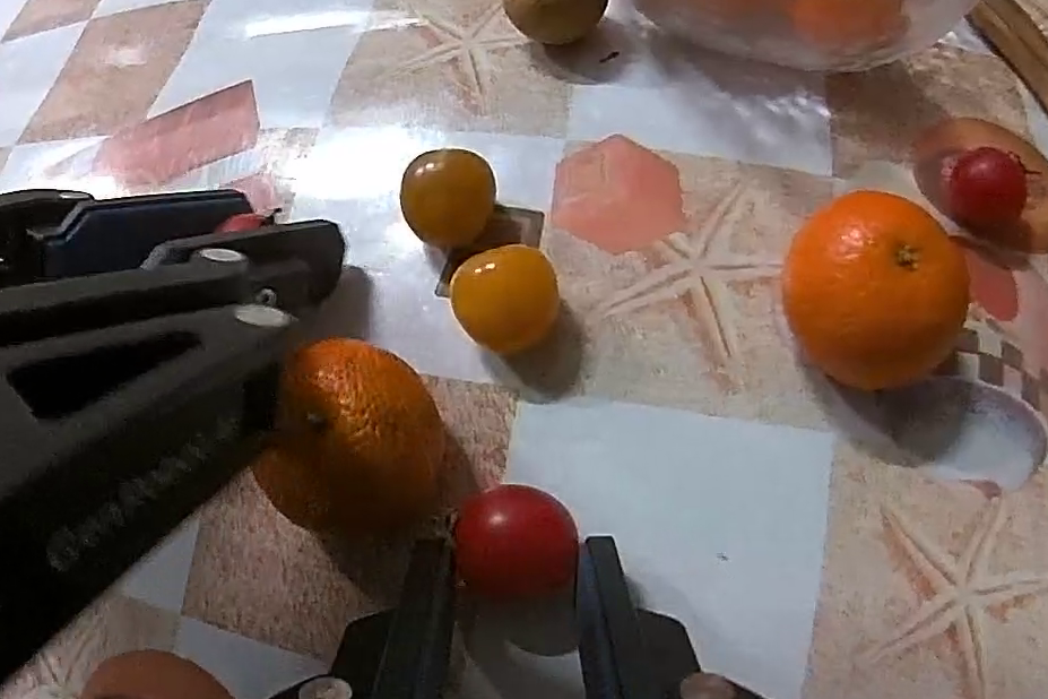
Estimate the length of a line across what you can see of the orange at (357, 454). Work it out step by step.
Physical size ≈ 3.5 cm
Opposite edges: (330, 537), (391, 353)
Size in pixels = √((391 − 330)² + (537 − 353)²) = 194 px
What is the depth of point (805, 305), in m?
0.122
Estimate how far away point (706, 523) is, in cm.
13.0
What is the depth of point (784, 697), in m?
0.117
